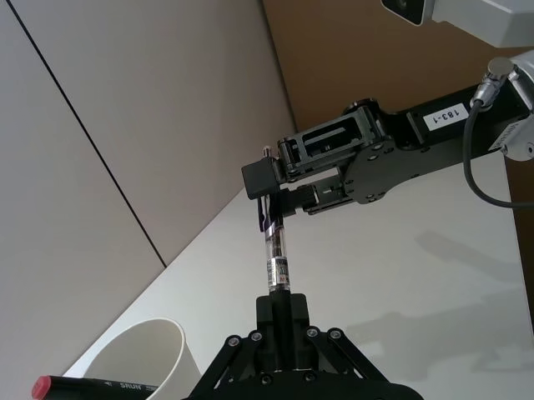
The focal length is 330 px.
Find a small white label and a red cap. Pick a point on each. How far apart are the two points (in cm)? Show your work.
Small white label: pixel (456, 112), depth: about 16.7 cm
Red cap: pixel (43, 383), depth: about 22.4 cm
Difference in the image plane: about 30.4 cm
Depth difference = 22.4 - 16.7 = 5.7 cm
Distance = sqrt(difference in the image plane^2 + depth difference^2) = sqrt(30.4^2 + 5.7^2) = 30.9 cm
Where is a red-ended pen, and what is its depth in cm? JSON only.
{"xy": [82, 387], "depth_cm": 23.9}
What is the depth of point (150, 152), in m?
0.55
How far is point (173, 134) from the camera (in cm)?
59.5
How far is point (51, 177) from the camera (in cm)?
42.0
